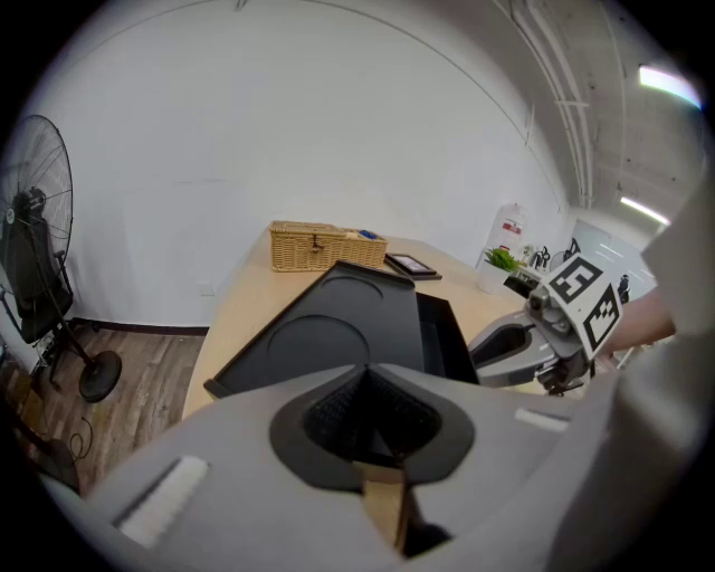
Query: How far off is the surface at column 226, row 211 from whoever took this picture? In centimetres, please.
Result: 64.4 cm.
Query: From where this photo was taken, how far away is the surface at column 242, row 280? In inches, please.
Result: 12.1 in.
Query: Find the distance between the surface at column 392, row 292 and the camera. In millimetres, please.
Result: 237 mm.
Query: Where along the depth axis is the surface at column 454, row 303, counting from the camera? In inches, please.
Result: 15.6 in.
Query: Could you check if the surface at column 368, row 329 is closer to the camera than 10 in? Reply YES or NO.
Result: YES.
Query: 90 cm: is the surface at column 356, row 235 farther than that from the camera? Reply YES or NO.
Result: NO.
